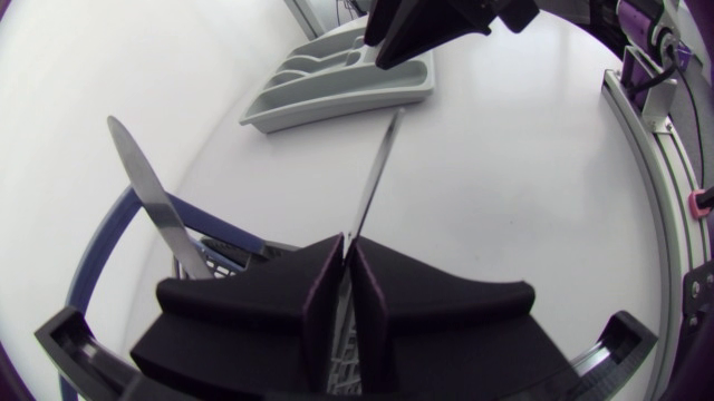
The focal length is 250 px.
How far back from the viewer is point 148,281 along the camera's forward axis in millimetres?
409

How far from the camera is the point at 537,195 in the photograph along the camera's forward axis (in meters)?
0.196

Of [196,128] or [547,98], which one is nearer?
[547,98]

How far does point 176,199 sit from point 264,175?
30.9cm

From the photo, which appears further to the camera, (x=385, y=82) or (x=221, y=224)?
(x=385, y=82)

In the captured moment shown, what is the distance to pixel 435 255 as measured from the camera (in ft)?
0.708

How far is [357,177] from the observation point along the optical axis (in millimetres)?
312

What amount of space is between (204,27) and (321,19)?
401 mm

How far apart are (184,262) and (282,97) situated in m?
0.454

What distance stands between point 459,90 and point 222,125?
616 millimetres

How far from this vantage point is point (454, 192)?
0.242 metres

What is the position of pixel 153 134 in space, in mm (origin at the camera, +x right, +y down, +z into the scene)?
(-501, -124, 508)

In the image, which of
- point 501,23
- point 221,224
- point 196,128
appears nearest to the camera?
point 221,224

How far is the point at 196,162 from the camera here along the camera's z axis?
0.599 meters

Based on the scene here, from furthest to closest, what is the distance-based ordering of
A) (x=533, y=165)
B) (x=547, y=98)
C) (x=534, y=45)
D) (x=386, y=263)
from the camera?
(x=534, y=45)
(x=547, y=98)
(x=533, y=165)
(x=386, y=263)

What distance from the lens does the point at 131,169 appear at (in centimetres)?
7.0

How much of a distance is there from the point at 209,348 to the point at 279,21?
1179 millimetres

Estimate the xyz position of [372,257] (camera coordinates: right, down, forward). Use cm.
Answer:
(0.7, 2.2, 7.2)

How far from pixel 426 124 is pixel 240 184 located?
0.326 meters

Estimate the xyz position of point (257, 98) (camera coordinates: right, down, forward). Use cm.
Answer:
(-18.5, -17.3, 48.0)

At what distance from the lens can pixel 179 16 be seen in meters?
0.521

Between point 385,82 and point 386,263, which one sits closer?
point 386,263

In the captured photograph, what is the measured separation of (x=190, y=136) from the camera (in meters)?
0.610
